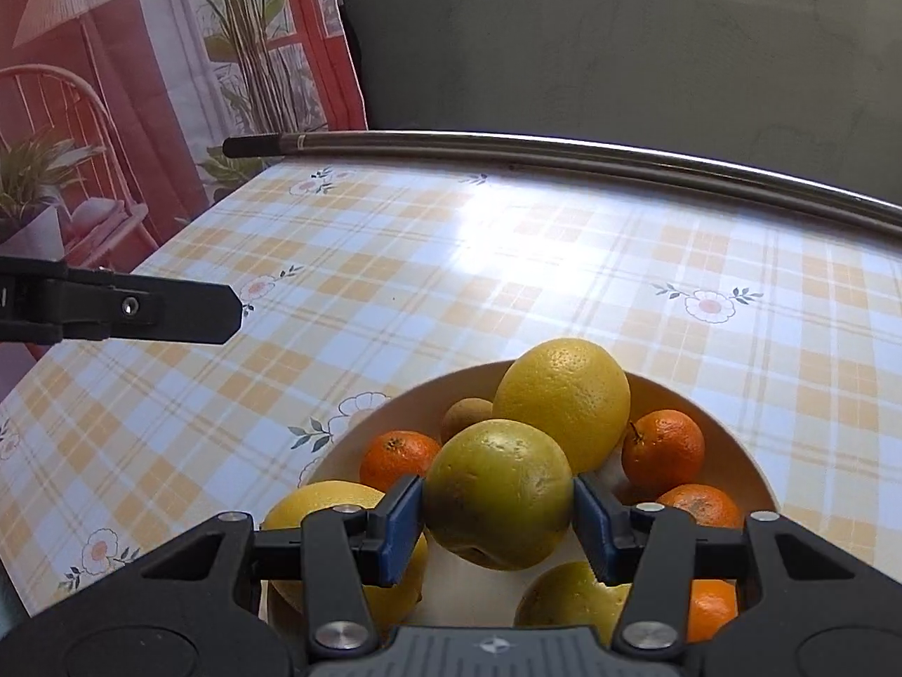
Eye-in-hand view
Quick check: width of the round yellow fruit located at (500, 482)? Round it. Reply in plain English.
The width of the round yellow fruit located at (500, 482) is 4 centimeters.
closest to cam between the lemon-like fruit located at (566, 388) and the green-yellow fruit located at (566, 597)? Reply in plain English.
Looking at the lemon-like fruit located at (566, 388) and the green-yellow fruit located at (566, 597), the camera sits closer to the green-yellow fruit.
